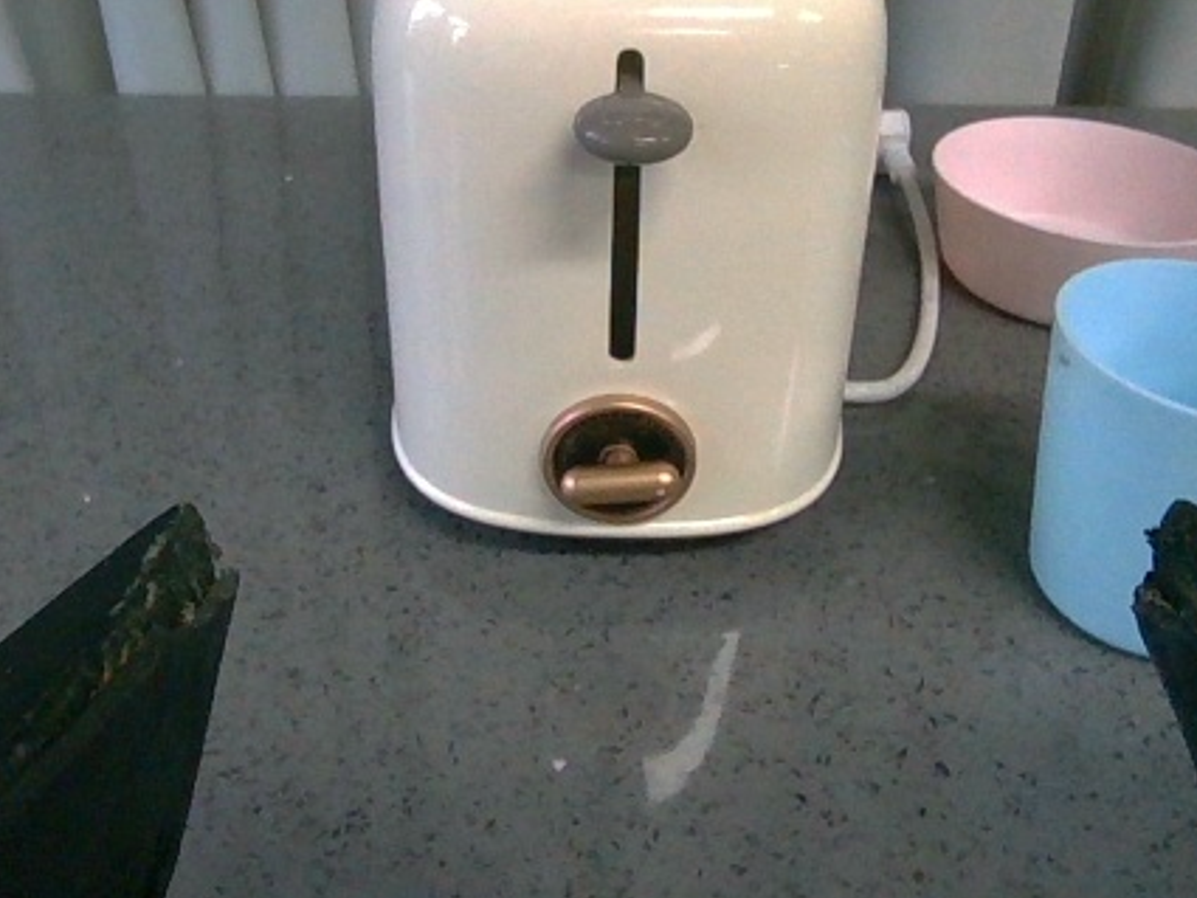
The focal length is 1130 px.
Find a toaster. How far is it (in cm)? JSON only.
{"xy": [629, 114], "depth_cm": 22.5}
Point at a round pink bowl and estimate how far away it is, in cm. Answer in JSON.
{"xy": [1049, 198], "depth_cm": 48.5}
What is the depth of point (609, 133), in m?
0.222
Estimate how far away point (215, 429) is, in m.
0.366
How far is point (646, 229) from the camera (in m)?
0.256
